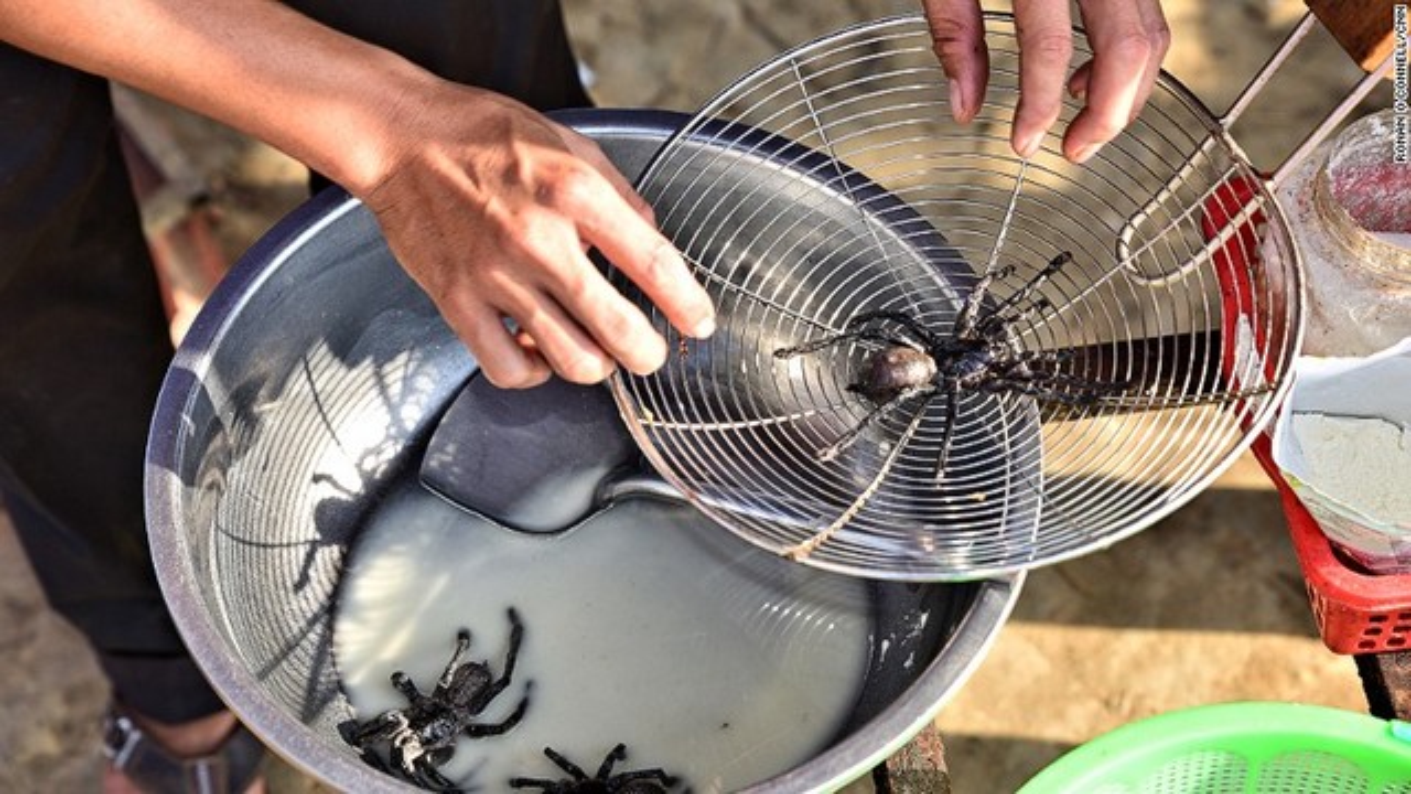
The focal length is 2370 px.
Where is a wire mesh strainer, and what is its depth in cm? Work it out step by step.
Location: (971, 281)
Edge pixels: (620, 281), (1295, 327)
Span in the image = √((1295 − 620)² + (327 − 281)²) = 677 px
Actual span ≈ 30.0 cm
Distance = focal length × actual span ÷ span in the image = 2370 × 30.0 ÷ 677 = 105.0 cm
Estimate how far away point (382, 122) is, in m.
0.92
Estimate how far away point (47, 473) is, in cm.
109.1
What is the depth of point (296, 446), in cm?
106.6
